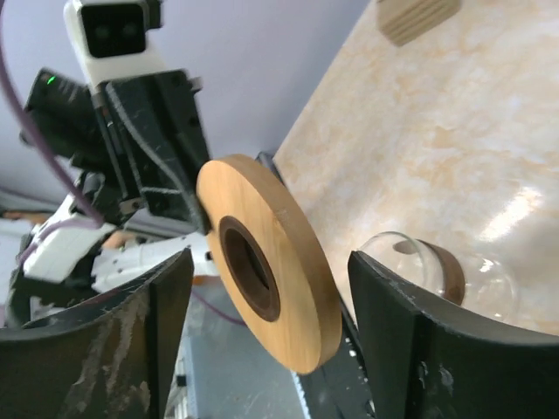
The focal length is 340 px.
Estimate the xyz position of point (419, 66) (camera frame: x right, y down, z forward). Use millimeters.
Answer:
(193, -201, 468)

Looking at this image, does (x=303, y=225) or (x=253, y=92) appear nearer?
(x=303, y=225)

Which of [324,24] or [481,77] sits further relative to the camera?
[324,24]

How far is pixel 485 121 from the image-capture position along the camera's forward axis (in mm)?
371

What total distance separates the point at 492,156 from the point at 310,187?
1.014 feet

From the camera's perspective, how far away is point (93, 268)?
52.3cm

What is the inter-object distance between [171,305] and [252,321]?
9.6cm

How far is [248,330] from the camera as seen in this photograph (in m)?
0.661

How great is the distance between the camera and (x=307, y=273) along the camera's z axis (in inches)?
5.19

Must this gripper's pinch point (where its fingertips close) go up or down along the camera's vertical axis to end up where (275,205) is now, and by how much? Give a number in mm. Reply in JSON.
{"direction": "up", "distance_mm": 23}

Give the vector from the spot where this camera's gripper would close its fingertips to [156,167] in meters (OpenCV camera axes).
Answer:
(-0.087, -0.053, 0.102)

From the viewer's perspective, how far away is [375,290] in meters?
0.114

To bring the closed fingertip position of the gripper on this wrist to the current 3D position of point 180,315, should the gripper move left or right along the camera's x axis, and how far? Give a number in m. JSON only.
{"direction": "left", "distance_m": 0.034}

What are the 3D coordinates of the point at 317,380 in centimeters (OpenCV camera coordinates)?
(5.3, 23.4, 47.5)

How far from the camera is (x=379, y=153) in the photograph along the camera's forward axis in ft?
1.617

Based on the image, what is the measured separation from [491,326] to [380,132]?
0.463 meters

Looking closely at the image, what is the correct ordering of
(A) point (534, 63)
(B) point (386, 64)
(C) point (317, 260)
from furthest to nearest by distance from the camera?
(B) point (386, 64) > (A) point (534, 63) > (C) point (317, 260)

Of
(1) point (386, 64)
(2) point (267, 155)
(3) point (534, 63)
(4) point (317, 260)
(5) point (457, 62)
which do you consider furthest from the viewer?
(2) point (267, 155)

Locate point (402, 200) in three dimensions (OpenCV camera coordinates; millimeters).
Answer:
(158, -16, 440)

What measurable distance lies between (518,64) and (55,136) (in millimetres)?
454

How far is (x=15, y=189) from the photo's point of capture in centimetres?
71.0

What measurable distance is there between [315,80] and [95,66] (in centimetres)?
56.8

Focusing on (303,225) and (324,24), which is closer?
(303,225)

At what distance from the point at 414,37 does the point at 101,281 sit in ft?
1.914

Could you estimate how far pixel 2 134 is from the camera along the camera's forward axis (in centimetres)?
63.5

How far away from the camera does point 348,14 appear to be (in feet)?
2.165

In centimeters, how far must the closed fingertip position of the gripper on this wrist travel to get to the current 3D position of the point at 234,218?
3.3
